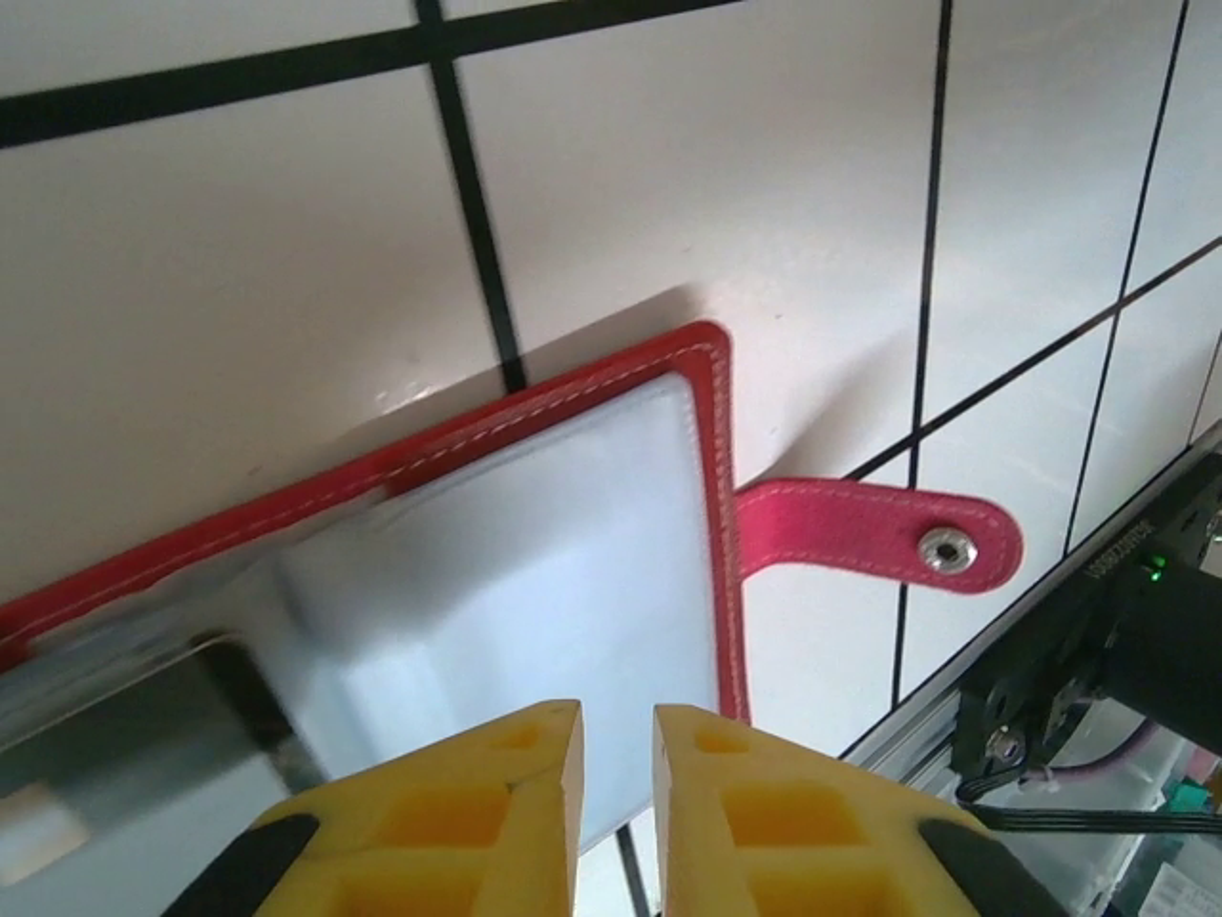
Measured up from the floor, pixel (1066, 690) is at 0.6 inches.
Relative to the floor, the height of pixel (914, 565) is 1.1 inches.
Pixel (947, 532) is 1.2 inches above the floor.
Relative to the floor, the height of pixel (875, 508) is 0.8 inches.
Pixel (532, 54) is 0.0 inches above the floor.
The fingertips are 1.4 inches off the floor.
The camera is 3.6 inches above the floor.
